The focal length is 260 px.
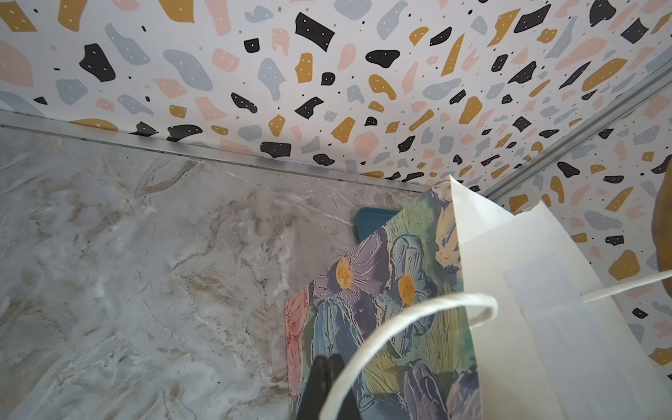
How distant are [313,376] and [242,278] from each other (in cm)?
28.1

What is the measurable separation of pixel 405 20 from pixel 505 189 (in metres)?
0.607

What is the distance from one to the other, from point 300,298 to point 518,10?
470mm

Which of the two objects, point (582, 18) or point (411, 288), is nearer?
point (411, 288)

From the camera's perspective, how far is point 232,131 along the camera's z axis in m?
0.427

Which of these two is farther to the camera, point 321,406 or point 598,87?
point 598,87

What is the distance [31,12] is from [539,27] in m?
0.633

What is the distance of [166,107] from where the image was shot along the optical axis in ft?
1.212

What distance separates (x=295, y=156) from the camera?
0.509 m

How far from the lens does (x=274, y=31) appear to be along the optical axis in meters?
0.330

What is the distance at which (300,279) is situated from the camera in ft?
1.214

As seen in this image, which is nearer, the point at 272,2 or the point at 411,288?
the point at 411,288

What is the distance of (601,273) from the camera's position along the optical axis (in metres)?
0.610

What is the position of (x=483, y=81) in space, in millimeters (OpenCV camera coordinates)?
(256, -207, 472)

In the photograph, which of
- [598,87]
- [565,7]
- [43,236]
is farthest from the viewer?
[598,87]

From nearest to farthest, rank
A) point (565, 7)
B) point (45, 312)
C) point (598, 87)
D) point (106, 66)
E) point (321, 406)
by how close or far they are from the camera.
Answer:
point (321, 406), point (45, 312), point (106, 66), point (565, 7), point (598, 87)

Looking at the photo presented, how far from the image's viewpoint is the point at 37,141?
0.303 m

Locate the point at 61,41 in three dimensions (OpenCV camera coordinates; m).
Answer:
(-0.301, -0.173, 0.282)

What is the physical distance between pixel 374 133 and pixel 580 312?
0.402 m

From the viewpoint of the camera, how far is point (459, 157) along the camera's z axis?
0.639m

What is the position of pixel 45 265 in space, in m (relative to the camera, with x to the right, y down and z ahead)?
(-0.294, 0.053, 0.247)

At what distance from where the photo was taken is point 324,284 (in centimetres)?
25.2

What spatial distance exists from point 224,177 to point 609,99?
0.799m
